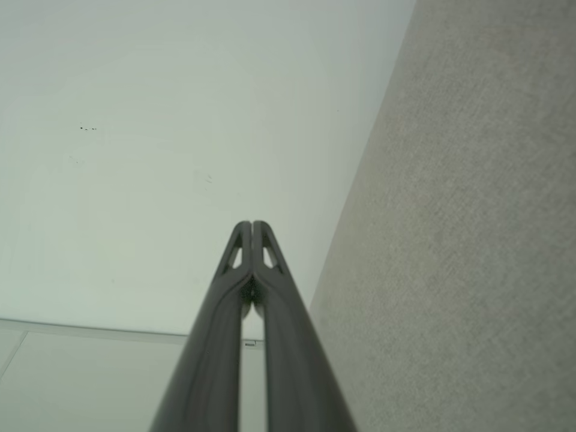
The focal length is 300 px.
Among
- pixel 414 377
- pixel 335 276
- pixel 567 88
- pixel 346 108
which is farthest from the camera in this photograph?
pixel 346 108

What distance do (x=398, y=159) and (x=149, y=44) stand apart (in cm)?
45.9

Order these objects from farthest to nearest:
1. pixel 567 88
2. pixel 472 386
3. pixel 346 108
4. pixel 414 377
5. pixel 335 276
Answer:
pixel 346 108 > pixel 335 276 > pixel 414 377 > pixel 472 386 > pixel 567 88

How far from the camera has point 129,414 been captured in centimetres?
62.8

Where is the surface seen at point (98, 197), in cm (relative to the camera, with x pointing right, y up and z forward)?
(-45.0, 4.6, 64.5)

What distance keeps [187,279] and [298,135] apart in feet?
1.710

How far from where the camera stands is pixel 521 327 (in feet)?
0.541

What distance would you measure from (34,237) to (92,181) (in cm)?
28.5

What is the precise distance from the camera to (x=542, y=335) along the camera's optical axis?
6.08 inches

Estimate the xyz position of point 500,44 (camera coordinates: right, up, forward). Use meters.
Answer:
(0.131, 0.106, 0.191)

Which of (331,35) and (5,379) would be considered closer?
(331,35)

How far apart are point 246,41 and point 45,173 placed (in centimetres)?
53.6

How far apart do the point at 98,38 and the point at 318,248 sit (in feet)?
2.109

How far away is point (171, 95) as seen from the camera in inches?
20.77

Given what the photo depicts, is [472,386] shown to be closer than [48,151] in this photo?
Yes

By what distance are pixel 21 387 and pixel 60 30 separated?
80.3 centimetres

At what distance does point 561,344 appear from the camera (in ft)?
0.478

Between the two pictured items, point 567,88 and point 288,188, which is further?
point 288,188

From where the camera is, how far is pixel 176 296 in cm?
84.7

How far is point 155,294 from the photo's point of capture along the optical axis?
81.7cm

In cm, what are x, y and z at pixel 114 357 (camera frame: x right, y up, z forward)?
(-46.7, -38.6, 73.6)

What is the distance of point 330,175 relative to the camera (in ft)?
2.103

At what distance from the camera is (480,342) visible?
188 mm
